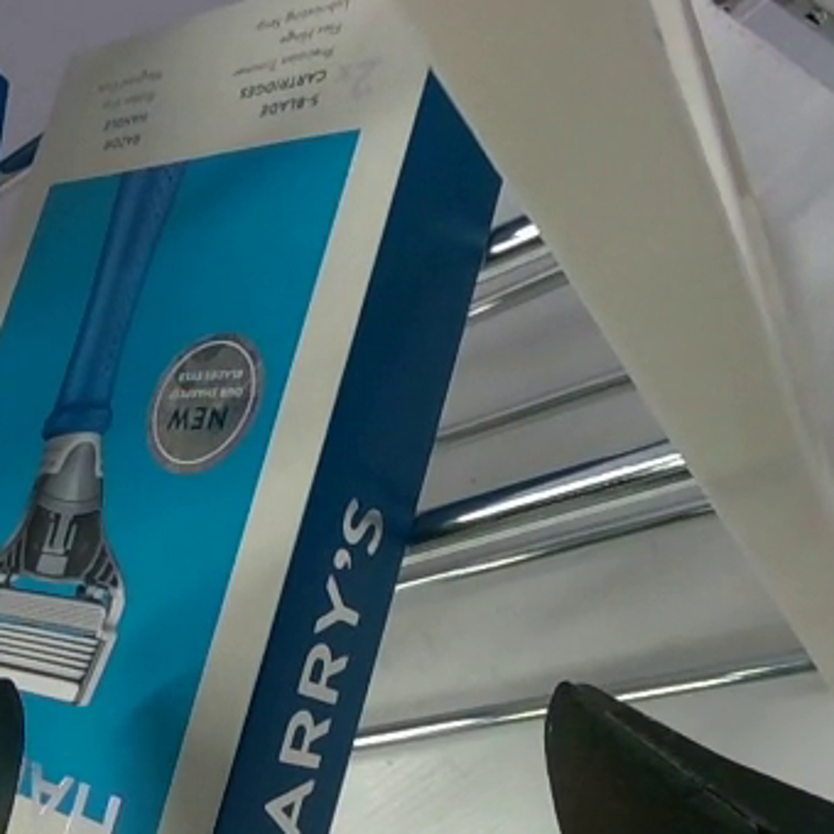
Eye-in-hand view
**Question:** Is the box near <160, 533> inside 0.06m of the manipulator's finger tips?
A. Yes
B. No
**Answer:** A

